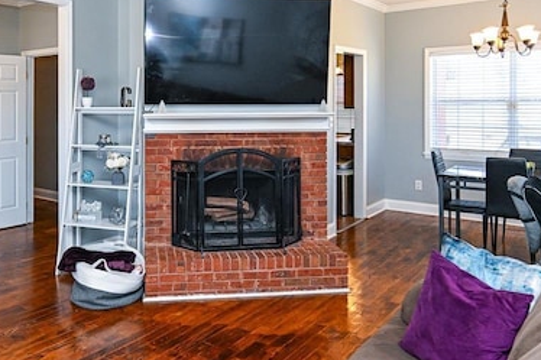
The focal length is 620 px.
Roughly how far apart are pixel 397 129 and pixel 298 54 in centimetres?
339

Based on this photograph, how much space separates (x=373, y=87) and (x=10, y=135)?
437 centimetres

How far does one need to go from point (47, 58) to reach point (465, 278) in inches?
321

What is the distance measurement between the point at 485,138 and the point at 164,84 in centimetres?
430

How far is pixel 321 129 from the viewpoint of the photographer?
17.3 feet

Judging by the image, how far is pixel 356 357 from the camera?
2.16 m

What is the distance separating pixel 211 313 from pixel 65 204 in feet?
5.92

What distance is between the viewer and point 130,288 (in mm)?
4238

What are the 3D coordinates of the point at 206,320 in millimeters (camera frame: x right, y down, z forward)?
(-417, 911, 3970)

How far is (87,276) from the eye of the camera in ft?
13.5

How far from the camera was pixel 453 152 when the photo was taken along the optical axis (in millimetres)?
7851

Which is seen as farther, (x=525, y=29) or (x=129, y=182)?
(x=525, y=29)

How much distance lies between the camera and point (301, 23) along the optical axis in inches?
202

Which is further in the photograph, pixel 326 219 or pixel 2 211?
pixel 2 211

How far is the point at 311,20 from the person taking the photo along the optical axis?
515 cm

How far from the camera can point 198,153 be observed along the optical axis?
4.97 metres

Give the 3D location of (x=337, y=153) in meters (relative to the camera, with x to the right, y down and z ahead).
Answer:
(0.85, -0.33, 8.21)

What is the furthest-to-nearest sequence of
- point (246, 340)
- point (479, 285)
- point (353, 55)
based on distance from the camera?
point (353, 55) → point (246, 340) → point (479, 285)

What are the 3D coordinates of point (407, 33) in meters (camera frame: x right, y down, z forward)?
(1.65, -1.78, 8.04)

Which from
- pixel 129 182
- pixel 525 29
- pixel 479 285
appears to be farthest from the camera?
pixel 525 29

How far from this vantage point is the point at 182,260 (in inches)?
174

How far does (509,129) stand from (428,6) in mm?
1744

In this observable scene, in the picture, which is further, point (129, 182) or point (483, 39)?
point (483, 39)
